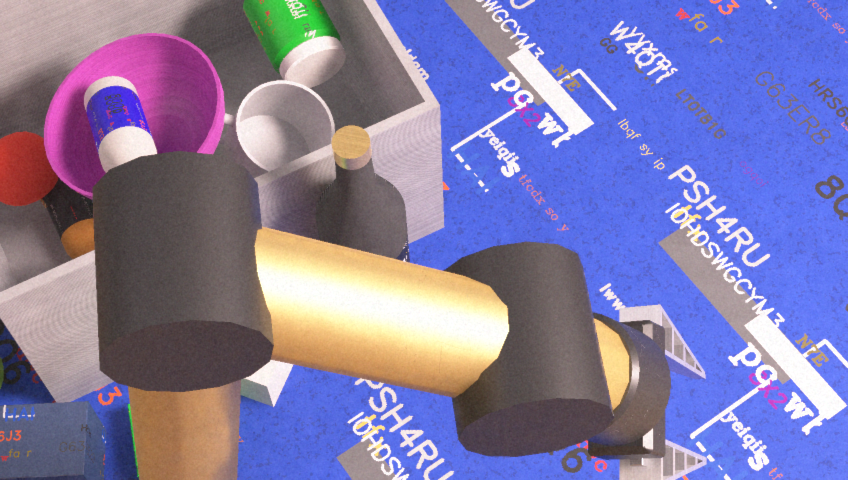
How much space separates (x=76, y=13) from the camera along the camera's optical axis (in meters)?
1.422

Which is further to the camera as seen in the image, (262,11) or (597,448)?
(262,11)

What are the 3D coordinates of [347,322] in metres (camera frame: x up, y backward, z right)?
(-0.040, -0.742, -0.037)

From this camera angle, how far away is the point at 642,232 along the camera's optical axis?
4.817 ft

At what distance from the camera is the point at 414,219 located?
143.3 cm

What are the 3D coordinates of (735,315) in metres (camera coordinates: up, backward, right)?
(-0.071, -1.425, 0.292)

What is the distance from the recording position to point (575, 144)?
59.68 inches

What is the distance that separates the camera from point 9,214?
58.81 inches

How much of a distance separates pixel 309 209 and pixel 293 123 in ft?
0.564

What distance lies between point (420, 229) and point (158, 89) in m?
0.279

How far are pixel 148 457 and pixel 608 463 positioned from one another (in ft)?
1.885

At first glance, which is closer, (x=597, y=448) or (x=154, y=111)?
(x=597, y=448)

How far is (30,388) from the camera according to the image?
55.57 inches

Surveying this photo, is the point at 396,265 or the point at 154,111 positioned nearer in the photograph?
the point at 396,265

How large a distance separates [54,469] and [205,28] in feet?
1.584

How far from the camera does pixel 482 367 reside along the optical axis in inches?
30.56

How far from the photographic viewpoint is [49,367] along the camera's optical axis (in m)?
1.332
